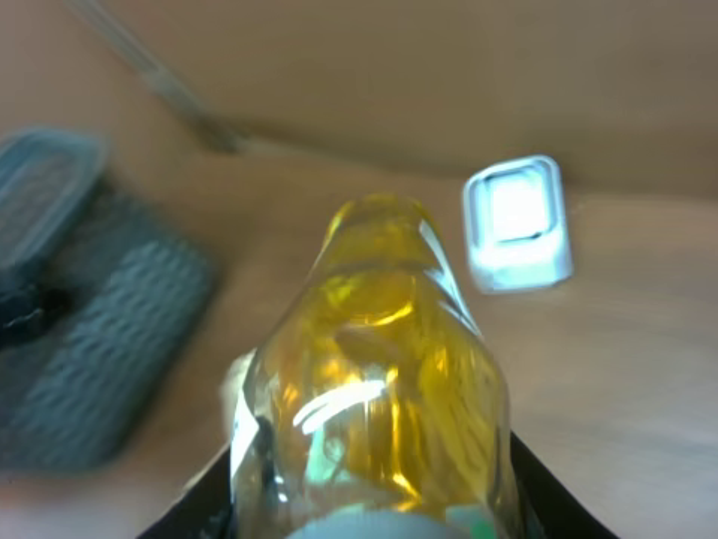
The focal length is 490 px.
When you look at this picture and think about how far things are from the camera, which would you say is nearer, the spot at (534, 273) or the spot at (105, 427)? The spot at (534, 273)
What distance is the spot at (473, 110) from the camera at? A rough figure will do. 55 centimetres
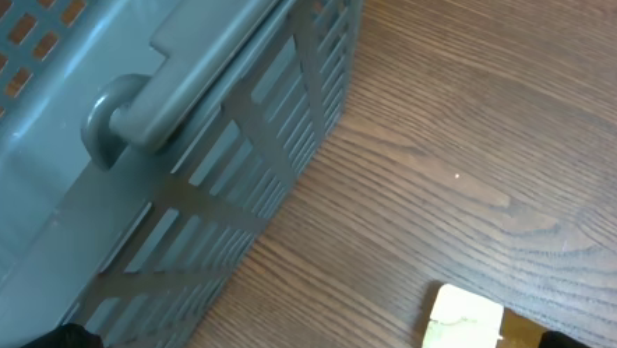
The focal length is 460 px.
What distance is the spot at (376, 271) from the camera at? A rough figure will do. 35 centimetres
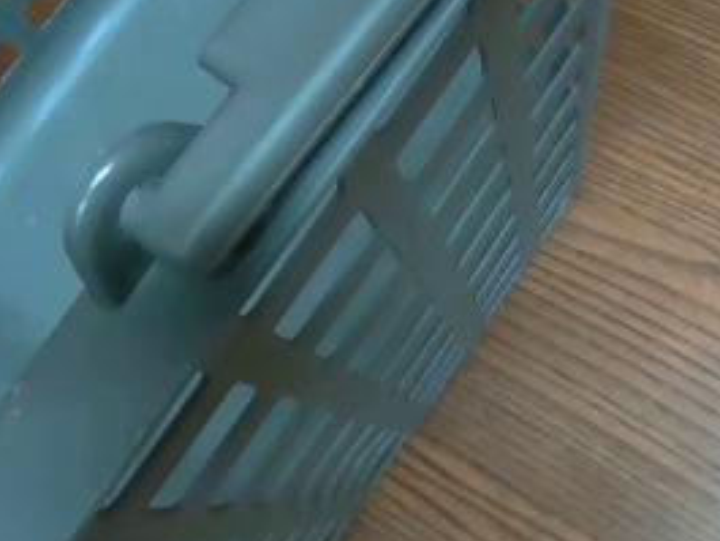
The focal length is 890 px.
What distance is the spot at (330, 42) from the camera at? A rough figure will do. 12 centimetres
